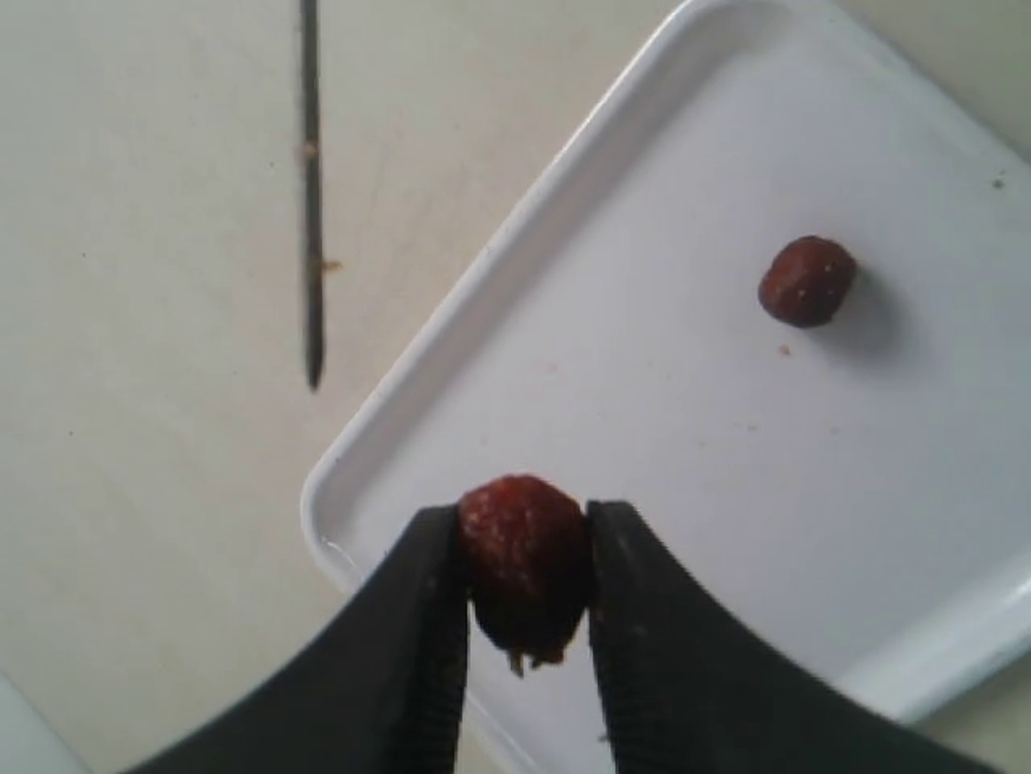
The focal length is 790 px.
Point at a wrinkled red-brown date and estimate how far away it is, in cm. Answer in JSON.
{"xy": [521, 528], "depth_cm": 10.7}
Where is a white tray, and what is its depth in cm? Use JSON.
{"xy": [840, 482], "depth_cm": 24.0}
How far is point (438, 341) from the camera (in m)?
0.277
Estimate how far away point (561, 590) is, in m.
0.106
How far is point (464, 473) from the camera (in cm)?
29.1
